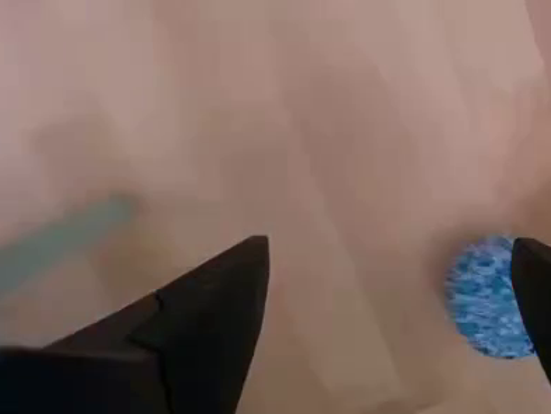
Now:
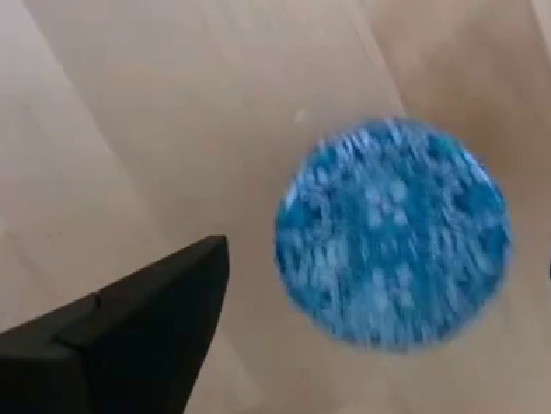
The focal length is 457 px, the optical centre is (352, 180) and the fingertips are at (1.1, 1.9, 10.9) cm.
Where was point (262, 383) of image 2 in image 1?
[404, 378]
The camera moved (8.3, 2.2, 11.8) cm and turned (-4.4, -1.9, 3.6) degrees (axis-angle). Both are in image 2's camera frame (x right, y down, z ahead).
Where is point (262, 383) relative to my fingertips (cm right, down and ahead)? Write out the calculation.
Match in image 1: (404, 378)
Lens distortion: small
With the camera's turn undone = (404, 378) rotated by (4.4, 1.9, -3.6) degrees = (429, 334)
Disparity in x = 429 - 262 = 167 px
Pixels from centre = 429 - 352 = 77 px
Depth = (focal length * move right - pixels from centre * move ahead) / disparity = (457 * 8.3 - 77 * 11.8) / 167 = (3793.1 - 908.6) / 167 = 2884.5 / 167 = 17.3 cm
Right of the camera = (x - centre x) * depth / focal length = (262 - 352) * 17.3 / 457 = -3.4 cm
Down from the camera = (y - centre y) * depth / focal length = (383 - 180) * 17.3 / 457 = 7.7 cm
Offset = (right, down, depth) - fingertips = (-3.4, 7.7, 17.3) - (1.1, 1.9, 10.9) = (-4.5, 5.8, 6.4) cm
Is that point where the fingertips would close? no
